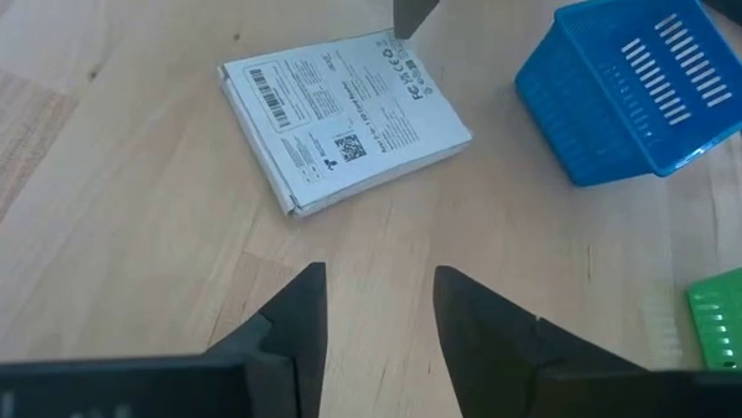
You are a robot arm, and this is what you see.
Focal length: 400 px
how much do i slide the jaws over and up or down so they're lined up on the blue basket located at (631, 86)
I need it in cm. right 21.9, up 4.4
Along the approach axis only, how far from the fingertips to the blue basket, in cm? 24.4
